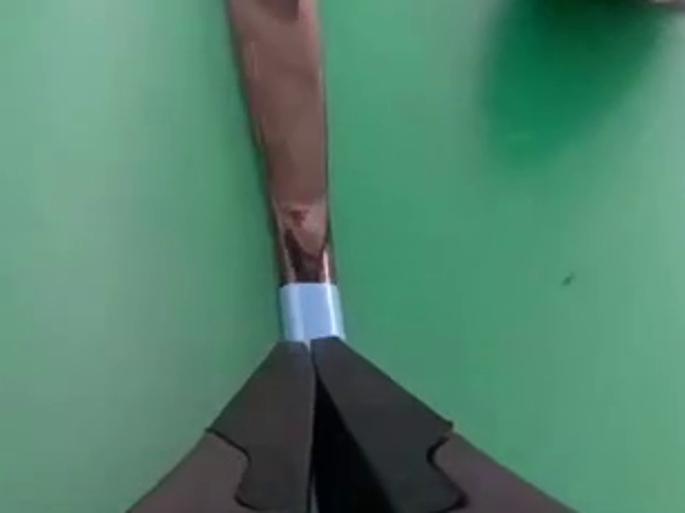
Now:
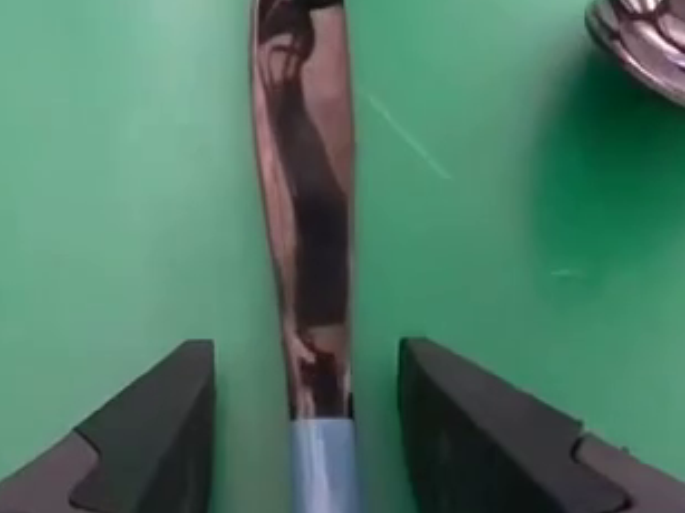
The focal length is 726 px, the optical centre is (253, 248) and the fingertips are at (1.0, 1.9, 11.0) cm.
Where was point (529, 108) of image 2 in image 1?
out of view
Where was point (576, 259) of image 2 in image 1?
[523, 129]
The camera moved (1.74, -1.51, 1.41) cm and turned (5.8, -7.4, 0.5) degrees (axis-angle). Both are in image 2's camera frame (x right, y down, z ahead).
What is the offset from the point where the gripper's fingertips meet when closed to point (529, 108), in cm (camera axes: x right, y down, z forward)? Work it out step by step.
Same point in image 1: out of view, so can't triangulate
Estimated depth ≈ 12.5 cm
Right of the camera = (x − centre x) × depth / focal length = (529 − 253) × 12.5 / 726 = 4.8 cm
Down from the camera = (y − centre y) × depth / focal length = (108 − 248) × 12.5 / 726 = -2.4 cm
From the fingertips = (right, down, depth) − fingertips = (4.8, -2.4, 12.5) − (1.0, 1.9, 11.0) = (3.8, -4.3, 1.5) cm
Between the fingers? no
